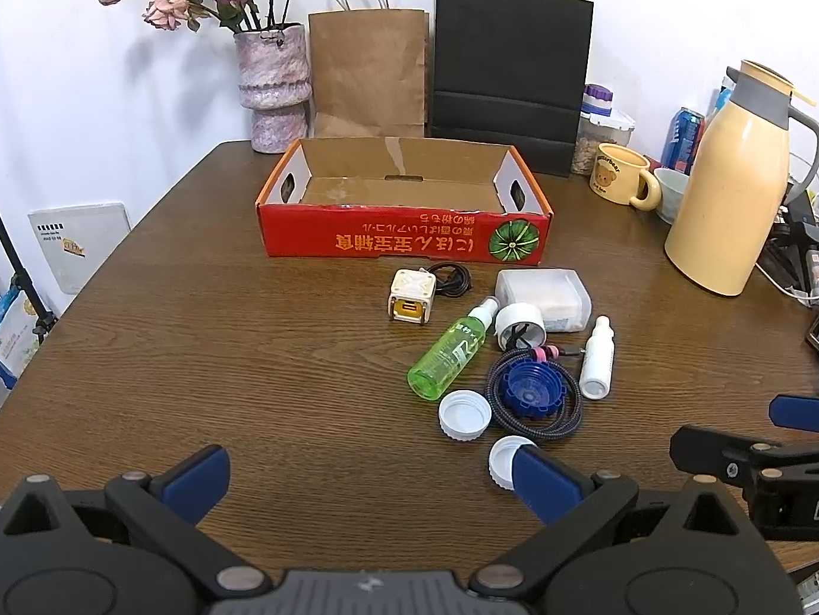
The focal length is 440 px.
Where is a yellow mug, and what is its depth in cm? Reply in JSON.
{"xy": [621, 175], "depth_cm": 60.2}
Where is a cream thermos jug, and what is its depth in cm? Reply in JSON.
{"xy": [728, 181], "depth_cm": 38.3}
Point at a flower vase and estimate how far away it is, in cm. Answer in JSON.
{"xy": [274, 91], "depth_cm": 66.4}
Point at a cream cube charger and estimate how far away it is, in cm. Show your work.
Pixel: (410, 297)
Edge pixels: (407, 321), (415, 270)
Apparent span = √((415 − 407)² + (321 − 270)²) = 52 px
Actual span ≈ 5.2 cm
Distance from the camera = focal length × actual span / apparent span = 440 × 5.2 / 52 = 44.0 cm
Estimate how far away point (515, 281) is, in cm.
41.1
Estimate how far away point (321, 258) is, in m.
0.509
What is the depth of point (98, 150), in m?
0.891
